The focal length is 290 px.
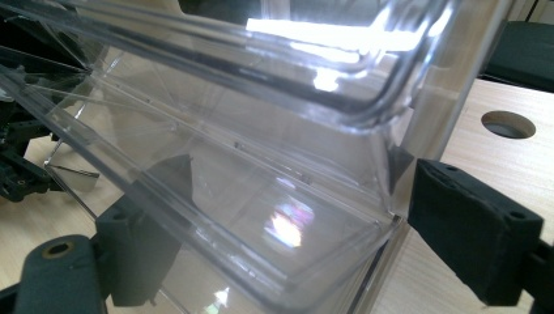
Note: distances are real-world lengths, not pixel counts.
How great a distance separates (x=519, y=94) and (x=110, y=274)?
0.460 meters

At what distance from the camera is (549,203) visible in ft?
0.804

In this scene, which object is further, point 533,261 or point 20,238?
point 20,238

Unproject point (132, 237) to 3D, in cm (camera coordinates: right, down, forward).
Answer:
(-3.3, 1.9, 6.5)

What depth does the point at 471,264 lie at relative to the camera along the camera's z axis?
2.89 inches

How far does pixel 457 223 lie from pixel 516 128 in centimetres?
34.8

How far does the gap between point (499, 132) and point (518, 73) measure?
0.693 metres

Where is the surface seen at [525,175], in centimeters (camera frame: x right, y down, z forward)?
(23.7, 1.8, 26.8)

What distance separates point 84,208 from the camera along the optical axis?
0.301 m

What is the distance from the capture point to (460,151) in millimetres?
298

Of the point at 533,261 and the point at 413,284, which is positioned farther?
the point at 413,284

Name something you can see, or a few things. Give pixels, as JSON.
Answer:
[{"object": "clear drawer", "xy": [248, 196]}]

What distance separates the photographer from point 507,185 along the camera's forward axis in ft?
0.863

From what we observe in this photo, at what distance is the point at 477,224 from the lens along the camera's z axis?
0.071m

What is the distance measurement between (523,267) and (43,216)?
39.2 cm

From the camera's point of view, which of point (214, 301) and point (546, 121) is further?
point (546, 121)

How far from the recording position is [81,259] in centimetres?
5.6

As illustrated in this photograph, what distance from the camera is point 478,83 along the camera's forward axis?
1.248ft
